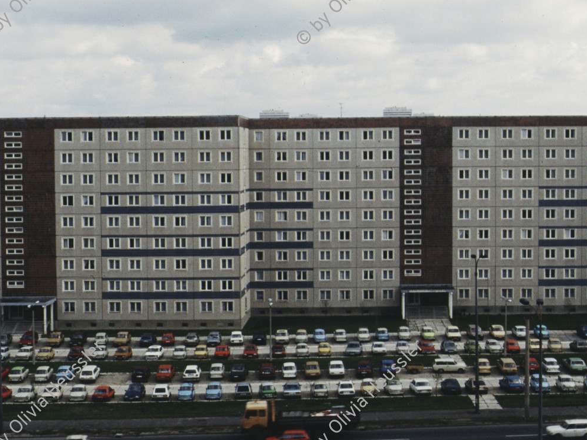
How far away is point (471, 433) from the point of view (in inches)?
2077

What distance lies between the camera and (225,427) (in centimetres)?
5564

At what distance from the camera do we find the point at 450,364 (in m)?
69.5

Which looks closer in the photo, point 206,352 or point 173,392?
point 173,392

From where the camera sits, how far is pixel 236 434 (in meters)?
54.2

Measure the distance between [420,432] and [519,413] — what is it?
26.9 ft

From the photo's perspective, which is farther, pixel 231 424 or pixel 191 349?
pixel 191 349

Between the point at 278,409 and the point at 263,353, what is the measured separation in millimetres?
18118

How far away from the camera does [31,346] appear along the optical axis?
80163mm

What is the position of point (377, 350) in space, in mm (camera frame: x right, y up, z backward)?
(8024, -12410, -76345)

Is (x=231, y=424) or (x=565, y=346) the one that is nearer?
(x=231, y=424)

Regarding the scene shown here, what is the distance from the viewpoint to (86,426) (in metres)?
57.0

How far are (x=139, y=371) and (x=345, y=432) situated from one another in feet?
75.7

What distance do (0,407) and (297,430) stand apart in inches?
743

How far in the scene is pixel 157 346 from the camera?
261 ft

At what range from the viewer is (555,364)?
6841 centimetres

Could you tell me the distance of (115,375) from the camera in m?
71.4

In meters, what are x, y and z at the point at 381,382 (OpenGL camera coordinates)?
(7.27, -13.36, -66.40)

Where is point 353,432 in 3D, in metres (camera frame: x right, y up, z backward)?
(4.01, -14.04, -53.58)

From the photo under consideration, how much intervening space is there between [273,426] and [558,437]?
712 inches

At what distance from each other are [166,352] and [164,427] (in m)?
23.7
